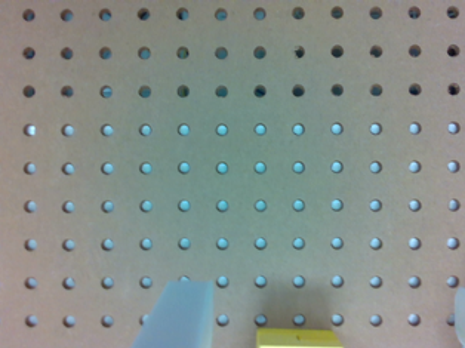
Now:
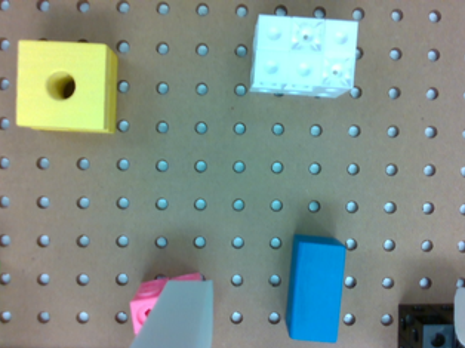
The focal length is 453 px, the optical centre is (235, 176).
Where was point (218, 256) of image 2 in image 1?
out of view
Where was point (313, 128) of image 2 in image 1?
out of view
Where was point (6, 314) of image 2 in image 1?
out of view
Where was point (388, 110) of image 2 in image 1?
out of view
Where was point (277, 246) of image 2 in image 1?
out of view
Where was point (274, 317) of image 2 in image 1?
out of view
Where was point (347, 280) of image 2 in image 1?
out of view
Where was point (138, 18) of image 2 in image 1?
[352, 292]
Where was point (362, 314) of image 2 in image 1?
out of view
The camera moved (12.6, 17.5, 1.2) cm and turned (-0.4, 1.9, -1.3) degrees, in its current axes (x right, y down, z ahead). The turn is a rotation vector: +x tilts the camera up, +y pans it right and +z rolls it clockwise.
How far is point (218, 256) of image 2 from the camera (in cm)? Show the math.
Same point in image 1: out of view, so can't triangulate
Estimated depth: about 29.4 cm
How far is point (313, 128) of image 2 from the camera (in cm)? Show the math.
Same point in image 1: out of view, so can't triangulate
Estimated depth: about 29.6 cm
